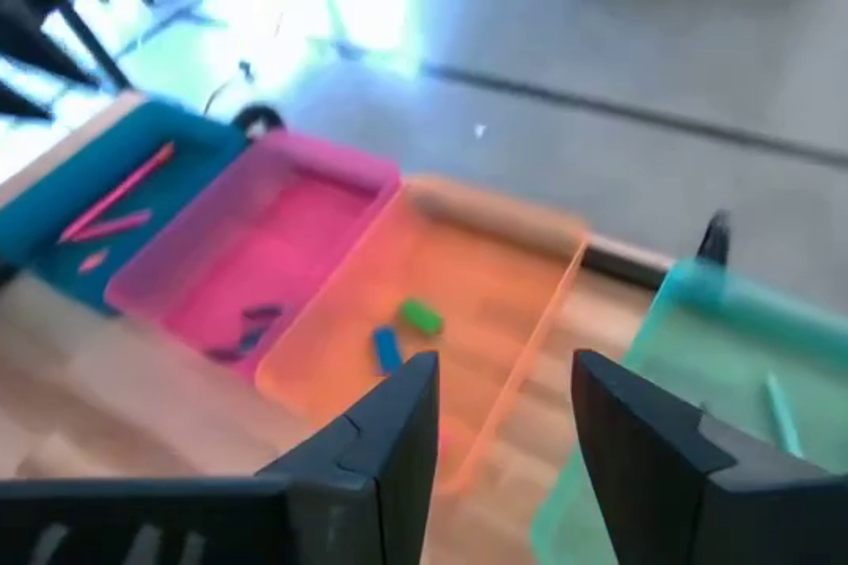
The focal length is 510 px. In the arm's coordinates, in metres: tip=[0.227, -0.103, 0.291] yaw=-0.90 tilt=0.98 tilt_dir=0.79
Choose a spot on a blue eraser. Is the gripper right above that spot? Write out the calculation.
Blue eraser: pixel (385, 339)
Where the gripper would land: (553, 558)
Gap right in the image ~ -0.136 m
Gap up in the image ~ 0.183 m
Image right, in the arm's axes = (cos(yaw), sin(yaw)) = (cos(-0.90), sin(-0.90)) = (0.622, -0.783)
Image up, in the arm's axes = (-sin(yaw), cos(yaw)) = (0.783, 0.622)
Move = gap right * image right + gap up * image up = -0.136 * (0.622, -0.783) + 0.183 * (0.783, 0.622) = (0.059, 0.220) m
New position = tip + move = (0.227, -0.103) + (0.059, 0.220) = (0.286, 0.117) m
Distance to move = sqrt(0.059**2 + 0.220**2) = 0.228 m
Lined up (within 0.02 m)? 0.228 >= 0.02, so no
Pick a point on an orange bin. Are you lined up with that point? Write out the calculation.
Orange bin: pixel (465, 250)
Where the gripper would land: (553, 558)
Gap right in the image ~ -0.062 m
Gap up in the image ~ 0.287 m
Image right, in the arm's axes = (cos(yaw), sin(yaw)) = (cos(-0.90), sin(-0.90)) = (0.622, -0.783)
Image up, in the arm's axes = (-sin(yaw), cos(yaw)) = (0.783, 0.622)
Move = gap right * image right + gap up * image up = -0.062 * (0.622, -0.783) + 0.287 * (0.783, 0.622) = (0.186, 0.227) m
New position = tip + move = (0.227, -0.103) + (0.186, 0.227) = (0.413, 0.124) m
Distance to move = sqrt(0.186**2 + 0.227**2) = 0.293 m
Lined up (within 0.02 m)? 0.293 >= 0.02, so no
